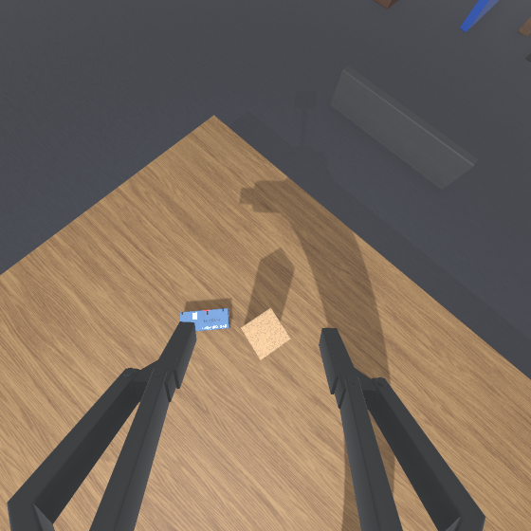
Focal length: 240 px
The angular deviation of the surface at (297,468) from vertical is 90 deg.
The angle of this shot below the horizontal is 74 deg.
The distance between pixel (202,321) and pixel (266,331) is 16.9 cm.
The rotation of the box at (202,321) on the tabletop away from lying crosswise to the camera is 5 deg.
